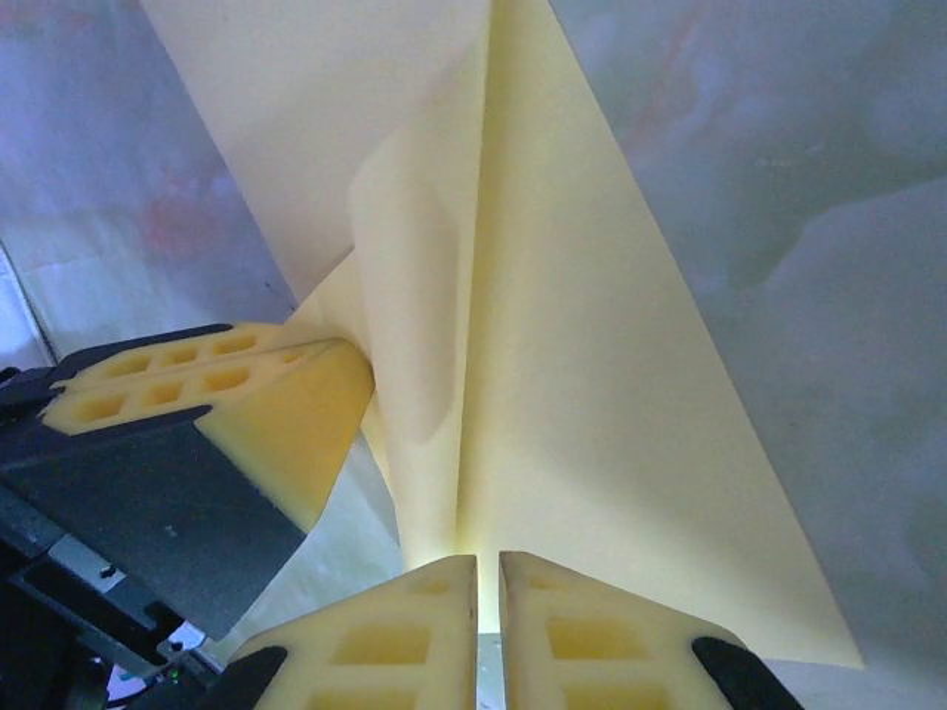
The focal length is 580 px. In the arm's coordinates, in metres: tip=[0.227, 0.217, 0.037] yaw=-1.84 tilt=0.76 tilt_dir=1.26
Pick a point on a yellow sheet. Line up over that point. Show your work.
Yellow sheet: at (560, 420)
Where the gripper would land: (579, 506)
Gap right in the picture ≈ -0.005 m
Gap up in the picture ≈ 0.017 m
Picture right, in the arm's axes = (cos(yaw), sin(yaw)) = (cos(-1.84), sin(-1.84)) = (-0.266, -0.964)
Picture up, in the arm's axes = (-sin(yaw), cos(yaw)) = (0.964, -0.266)
Move = gap right × picture right + gap up × picture up = -0.005 × (-0.266, -0.964) + 0.017 × (0.964, -0.266) = (0.018, 0.000) m
Target = tip + move = (0.227, 0.217) + (0.018, 0.000) = (0.245, 0.217) m
Length of the move = √(0.018² + 0.000²) = 0.018 m
Lined up before the move (within 0.02 m)? 0.018 < 0.02, so yes
